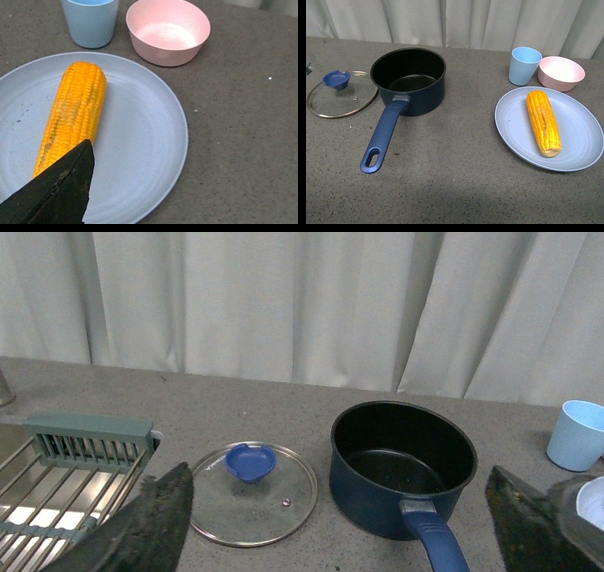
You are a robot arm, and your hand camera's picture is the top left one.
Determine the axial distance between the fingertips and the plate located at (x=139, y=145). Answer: Around 203 millimetres forward.
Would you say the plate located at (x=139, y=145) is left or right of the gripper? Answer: Looks like left.
